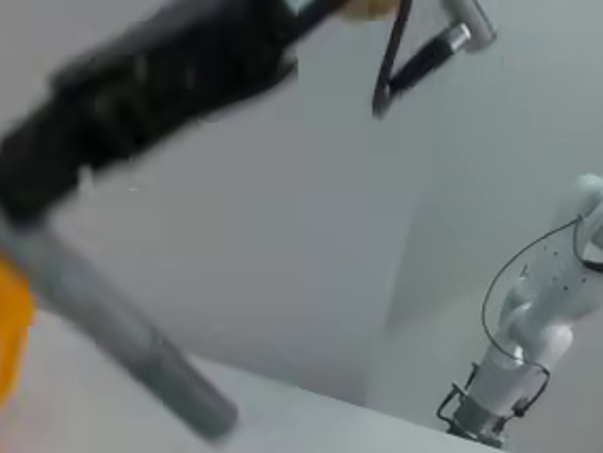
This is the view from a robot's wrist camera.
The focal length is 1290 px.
Out of the surface at column 576, row 73 and the surface at column 267, row 384, closest to the camera is the surface at column 267, row 384.
The camera's distance to the surface at column 477, row 87 comes out to 2518 mm.
The distance from the camera to the surface at column 576, row 424 is 2587 mm.
Relative to the camera, the surface at column 307, row 432 sits at a depth of 705 mm.
The picture puts the surface at column 248, row 227 at a depth of 837 mm.
From the viewpoint of this photo, the surface at column 68, row 219 is 845 mm away.
The 3D distance between the surface at column 68, row 219 and the surface at column 248, row 227 comes to 120 mm.
